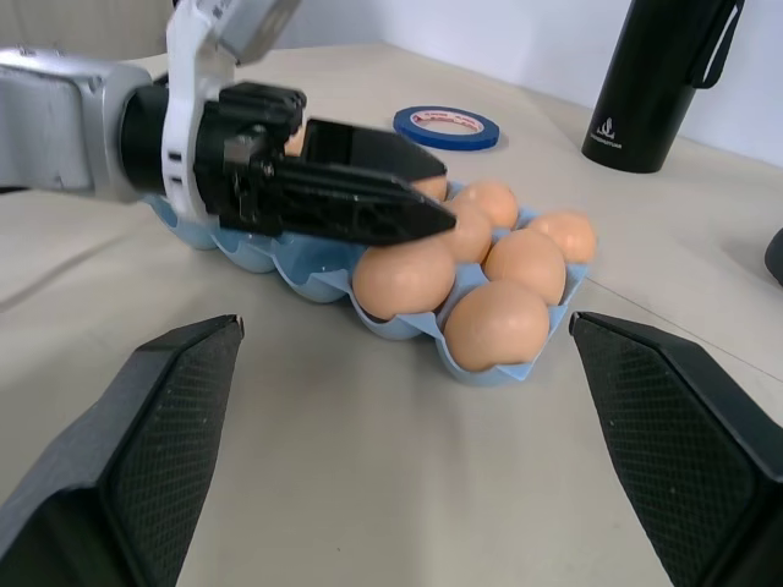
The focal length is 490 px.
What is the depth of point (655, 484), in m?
0.074
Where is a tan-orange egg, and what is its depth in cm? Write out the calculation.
Pixel: (406, 278)
Opposite edges: (354, 288), (455, 270)
Size in the image = √((455 − 354)² + (288 − 270)²) = 103 px
Actual size ≈ 4.8 cm
Distance from the camera = focal length × actual size ÷ size in the image = 490 × 4.8 ÷ 103 = 22.8 cm
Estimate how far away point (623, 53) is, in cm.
44.5
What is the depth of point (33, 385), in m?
0.202
